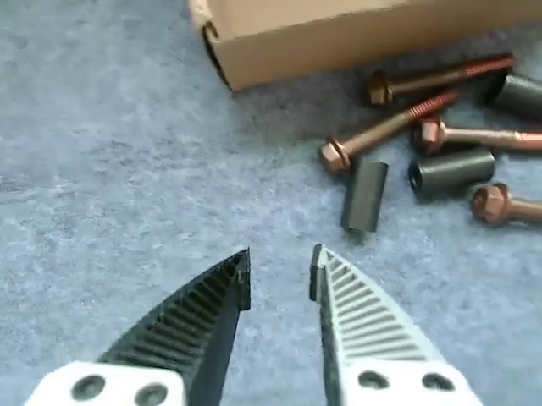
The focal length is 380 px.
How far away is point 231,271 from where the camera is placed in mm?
117

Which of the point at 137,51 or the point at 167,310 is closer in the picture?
the point at 167,310

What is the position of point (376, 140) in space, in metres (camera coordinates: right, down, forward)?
(0.052, -0.027, 0.177)

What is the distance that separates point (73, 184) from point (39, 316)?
0.068 meters

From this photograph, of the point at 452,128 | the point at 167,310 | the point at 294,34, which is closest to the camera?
the point at 167,310

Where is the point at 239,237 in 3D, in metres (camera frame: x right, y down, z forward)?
(-0.012, 0.019, 0.187)

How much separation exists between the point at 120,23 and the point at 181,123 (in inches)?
2.39

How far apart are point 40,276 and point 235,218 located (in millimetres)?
102

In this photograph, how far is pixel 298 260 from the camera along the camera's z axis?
18.5 centimetres

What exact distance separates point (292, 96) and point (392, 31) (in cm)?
5.3

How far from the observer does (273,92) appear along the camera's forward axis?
188mm

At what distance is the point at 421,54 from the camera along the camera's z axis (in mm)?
183

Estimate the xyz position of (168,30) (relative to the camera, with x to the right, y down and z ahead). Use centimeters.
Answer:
(-4.8, -8.4, 19.3)

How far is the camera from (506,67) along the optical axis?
0.175m

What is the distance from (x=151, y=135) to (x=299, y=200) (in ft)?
0.263

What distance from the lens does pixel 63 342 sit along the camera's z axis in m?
0.191

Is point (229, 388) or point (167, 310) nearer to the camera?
point (167, 310)

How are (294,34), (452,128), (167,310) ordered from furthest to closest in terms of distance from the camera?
(452,128) > (294,34) > (167,310)

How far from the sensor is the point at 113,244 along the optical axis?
7.50 inches

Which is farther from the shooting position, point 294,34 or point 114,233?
point 114,233

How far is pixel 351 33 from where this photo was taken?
0.482 feet

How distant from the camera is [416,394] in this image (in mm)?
70

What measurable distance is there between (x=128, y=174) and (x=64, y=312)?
0.247ft
